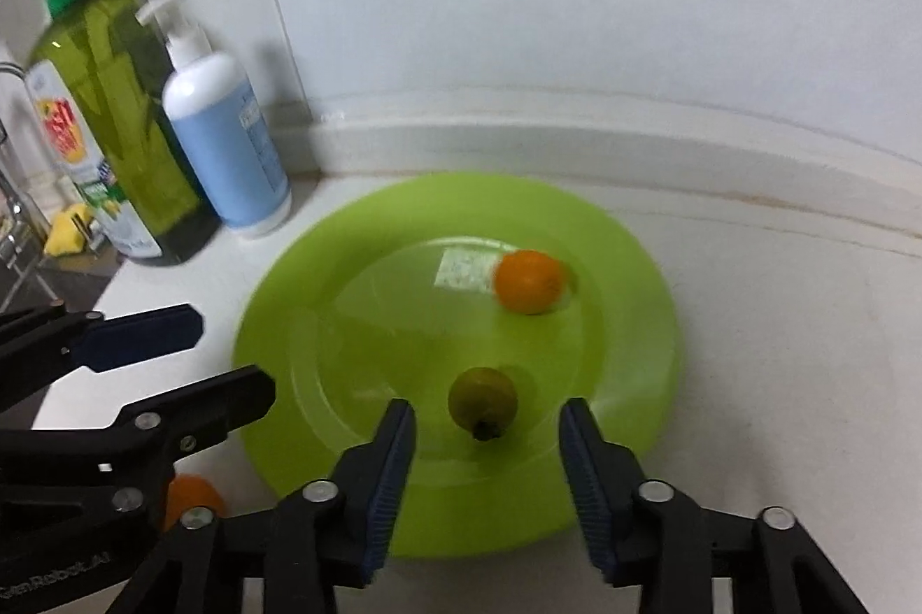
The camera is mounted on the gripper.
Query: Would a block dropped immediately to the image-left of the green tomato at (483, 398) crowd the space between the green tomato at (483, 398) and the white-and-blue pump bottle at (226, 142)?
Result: Yes
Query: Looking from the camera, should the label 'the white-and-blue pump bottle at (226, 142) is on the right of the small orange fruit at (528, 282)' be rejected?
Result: Yes
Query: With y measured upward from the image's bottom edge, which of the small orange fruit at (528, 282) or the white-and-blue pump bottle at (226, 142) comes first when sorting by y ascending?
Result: The small orange fruit
